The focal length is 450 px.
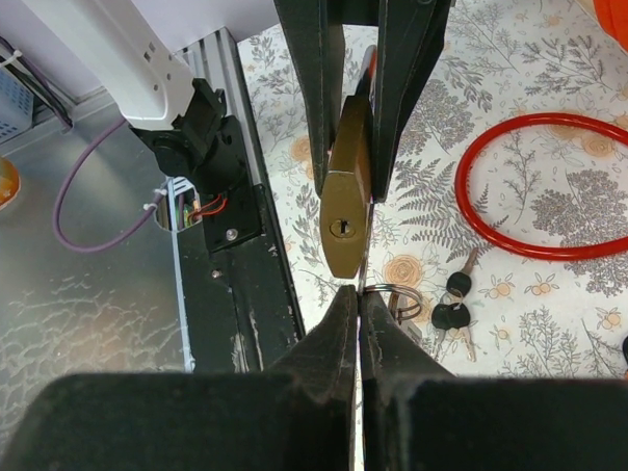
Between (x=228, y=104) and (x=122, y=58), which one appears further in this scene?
(x=228, y=104)

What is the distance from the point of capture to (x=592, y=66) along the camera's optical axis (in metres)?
0.47

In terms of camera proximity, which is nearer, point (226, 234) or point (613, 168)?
point (613, 168)

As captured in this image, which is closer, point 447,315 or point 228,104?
point 447,315

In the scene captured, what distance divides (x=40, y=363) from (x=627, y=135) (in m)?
0.70

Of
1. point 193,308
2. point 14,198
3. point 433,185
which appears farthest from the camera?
point 14,198

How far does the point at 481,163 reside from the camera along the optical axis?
0.47 metres

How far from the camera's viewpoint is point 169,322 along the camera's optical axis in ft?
1.72

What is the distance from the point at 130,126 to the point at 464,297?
369 mm

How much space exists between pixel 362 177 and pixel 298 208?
15.00 inches

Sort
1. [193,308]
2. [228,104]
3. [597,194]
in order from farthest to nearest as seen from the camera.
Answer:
[228,104], [193,308], [597,194]

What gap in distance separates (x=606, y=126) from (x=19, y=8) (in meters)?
0.77

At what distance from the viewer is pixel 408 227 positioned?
469 mm

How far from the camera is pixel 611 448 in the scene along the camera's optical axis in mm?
28

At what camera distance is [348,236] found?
16.4 centimetres

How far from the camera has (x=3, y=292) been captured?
0.65 meters

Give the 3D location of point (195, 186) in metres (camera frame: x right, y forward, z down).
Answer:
(-0.139, 0.556, -0.058)

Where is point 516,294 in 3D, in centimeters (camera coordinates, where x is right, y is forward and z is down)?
(18.8, 39.8, 5.5)

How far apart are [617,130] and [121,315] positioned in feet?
1.92

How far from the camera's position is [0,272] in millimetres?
672

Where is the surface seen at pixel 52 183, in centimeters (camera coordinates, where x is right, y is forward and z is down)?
(-39.2, 72.2, -7.8)

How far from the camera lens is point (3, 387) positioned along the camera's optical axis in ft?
1.88

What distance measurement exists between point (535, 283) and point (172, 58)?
1.302 feet
